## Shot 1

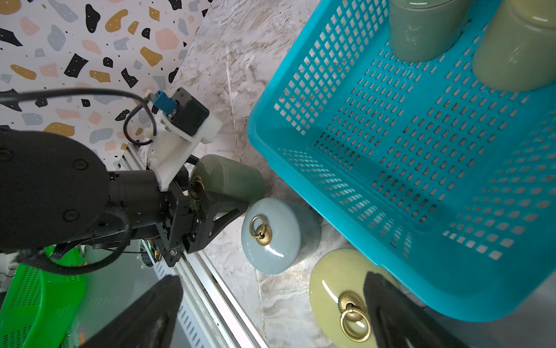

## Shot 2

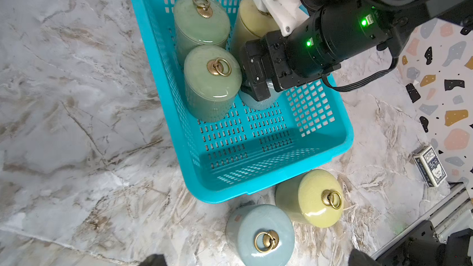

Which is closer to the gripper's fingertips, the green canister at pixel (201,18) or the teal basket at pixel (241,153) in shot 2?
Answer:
The teal basket.
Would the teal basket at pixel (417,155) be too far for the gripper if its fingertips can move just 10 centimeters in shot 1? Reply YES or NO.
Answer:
YES.
